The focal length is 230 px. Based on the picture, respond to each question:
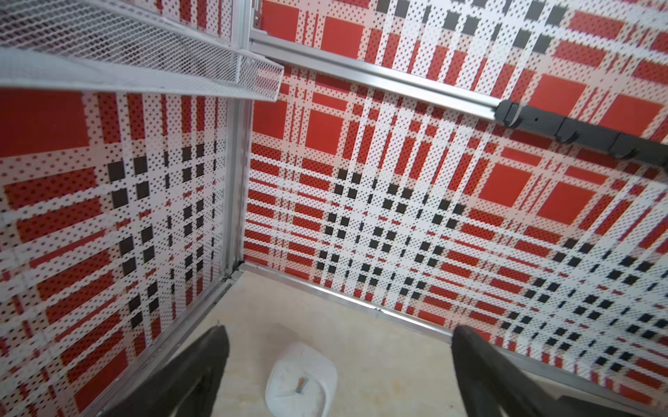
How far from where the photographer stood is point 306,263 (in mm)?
603

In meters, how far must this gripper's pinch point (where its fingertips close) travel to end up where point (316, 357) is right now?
0.280

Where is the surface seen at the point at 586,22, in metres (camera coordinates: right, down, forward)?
(0.360, -0.251, 0.341)

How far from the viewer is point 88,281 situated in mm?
287

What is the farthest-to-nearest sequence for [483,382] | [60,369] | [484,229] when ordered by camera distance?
[484,229] > [60,369] > [483,382]

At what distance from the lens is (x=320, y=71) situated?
1.317 ft

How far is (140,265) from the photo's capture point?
35.4 cm

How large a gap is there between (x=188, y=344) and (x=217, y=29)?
48.1cm

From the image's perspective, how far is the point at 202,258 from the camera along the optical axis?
0.507m

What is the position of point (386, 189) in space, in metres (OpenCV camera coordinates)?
(0.101, -0.032, 0.496)

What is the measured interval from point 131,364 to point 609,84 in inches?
34.17

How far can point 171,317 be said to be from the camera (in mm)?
458

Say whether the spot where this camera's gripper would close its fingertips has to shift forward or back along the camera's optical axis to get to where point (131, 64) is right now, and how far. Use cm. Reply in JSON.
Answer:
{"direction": "forward", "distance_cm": 12.6}

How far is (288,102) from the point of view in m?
0.461

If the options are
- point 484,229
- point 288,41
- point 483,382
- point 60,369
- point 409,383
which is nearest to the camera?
point 483,382

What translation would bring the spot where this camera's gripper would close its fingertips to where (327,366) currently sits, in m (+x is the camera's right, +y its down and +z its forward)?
(-0.016, 0.157, 0.232)

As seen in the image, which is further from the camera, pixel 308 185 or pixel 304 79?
pixel 308 185

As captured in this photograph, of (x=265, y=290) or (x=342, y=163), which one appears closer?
(x=342, y=163)

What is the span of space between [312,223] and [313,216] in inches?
0.67

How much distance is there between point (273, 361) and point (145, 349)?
8.97 inches

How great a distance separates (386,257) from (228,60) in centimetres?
47.5

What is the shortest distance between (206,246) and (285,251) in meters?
0.177

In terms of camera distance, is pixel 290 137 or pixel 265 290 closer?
pixel 290 137

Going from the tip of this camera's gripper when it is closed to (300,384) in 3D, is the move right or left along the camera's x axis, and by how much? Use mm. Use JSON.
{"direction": "left", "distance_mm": 53}

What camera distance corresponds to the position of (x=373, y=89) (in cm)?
42.6

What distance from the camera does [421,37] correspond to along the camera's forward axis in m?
0.385

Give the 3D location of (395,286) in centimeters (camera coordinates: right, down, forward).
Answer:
(14.1, 18.7, 58.9)
